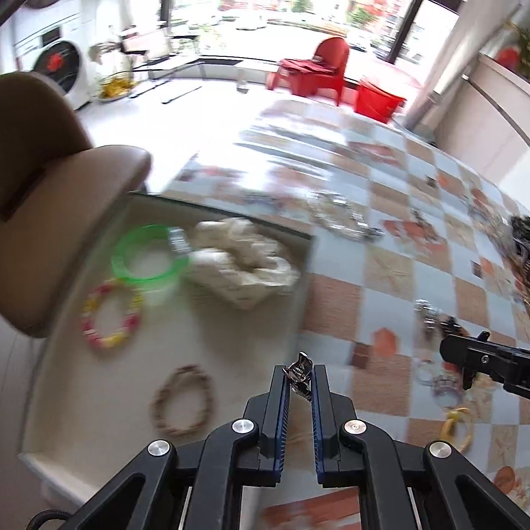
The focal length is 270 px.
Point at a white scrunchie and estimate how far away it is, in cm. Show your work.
Pixel: (230, 245)
Endpoints: (194, 234), (288, 291)
Apparent span = √((288 - 194)² + (291 - 234)²) = 110 px
Actual span ≈ 9.9 cm
Depth = focal length · actual span / apparent span = 270 · 9.9 / 110 = 24.3 cm
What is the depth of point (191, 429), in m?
0.189
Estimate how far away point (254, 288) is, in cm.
22.5
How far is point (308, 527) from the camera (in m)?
0.177
